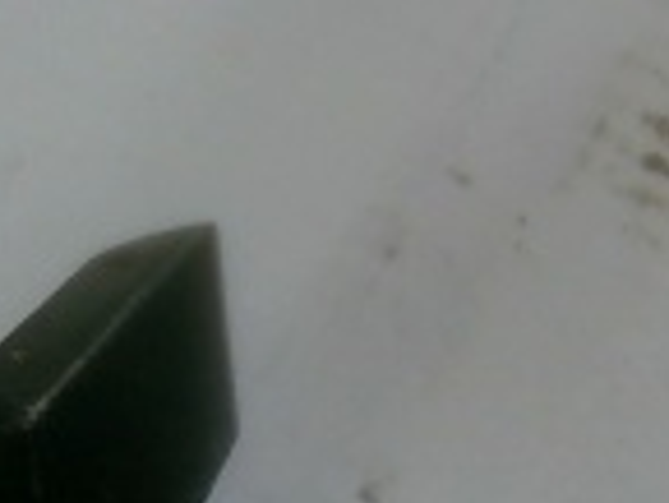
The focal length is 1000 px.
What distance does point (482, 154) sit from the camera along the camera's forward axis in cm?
30.5

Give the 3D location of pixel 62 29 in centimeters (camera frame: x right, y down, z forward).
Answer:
(-8.5, -7.1, 33.5)

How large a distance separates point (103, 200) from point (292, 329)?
0.240 feet

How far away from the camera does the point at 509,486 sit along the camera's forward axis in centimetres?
30.4

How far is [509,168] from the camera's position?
0.304 metres

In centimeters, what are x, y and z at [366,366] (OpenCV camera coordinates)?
(1.1, 3.6, 31.3)

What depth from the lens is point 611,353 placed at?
29.7 centimetres

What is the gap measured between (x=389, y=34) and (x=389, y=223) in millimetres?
59

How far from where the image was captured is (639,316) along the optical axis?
0.295 m

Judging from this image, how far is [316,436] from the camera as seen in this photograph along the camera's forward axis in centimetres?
31.7

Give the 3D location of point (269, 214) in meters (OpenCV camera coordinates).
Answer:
(-0.019, -0.012, 0.320)

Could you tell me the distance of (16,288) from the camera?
338 millimetres

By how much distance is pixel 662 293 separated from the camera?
29.4 cm

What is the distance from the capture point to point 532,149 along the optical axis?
0.302 metres

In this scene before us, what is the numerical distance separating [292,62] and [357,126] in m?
0.029
